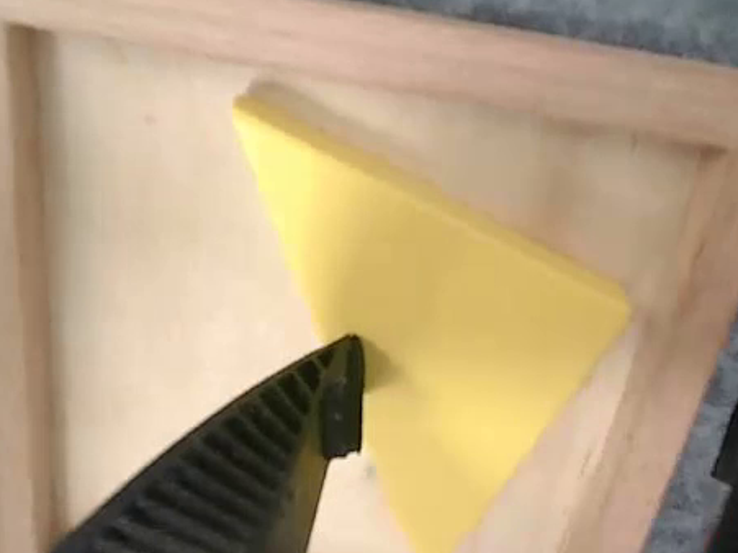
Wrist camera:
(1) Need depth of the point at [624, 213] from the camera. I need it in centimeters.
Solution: 11.6
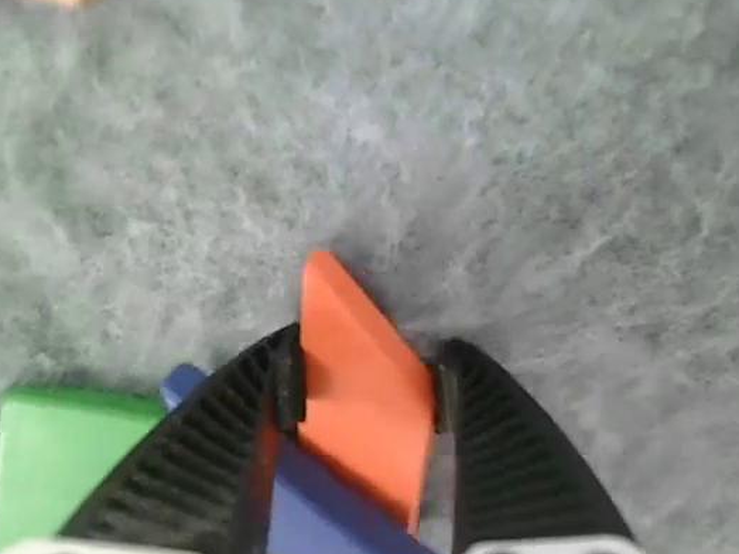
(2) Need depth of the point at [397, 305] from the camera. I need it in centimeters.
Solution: 11.2
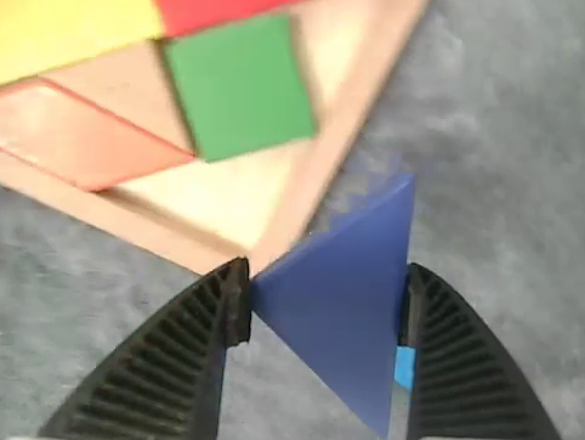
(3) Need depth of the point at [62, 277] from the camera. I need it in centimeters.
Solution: 19.1
